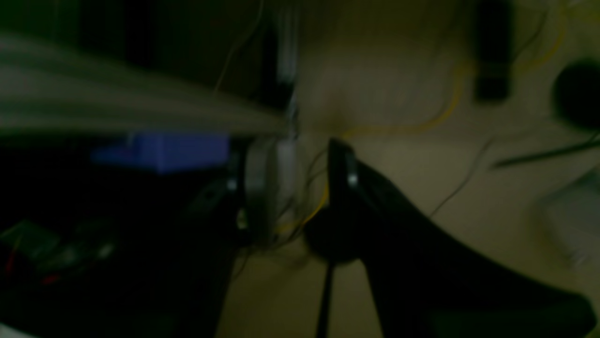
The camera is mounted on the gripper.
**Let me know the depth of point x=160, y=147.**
8.9 inches

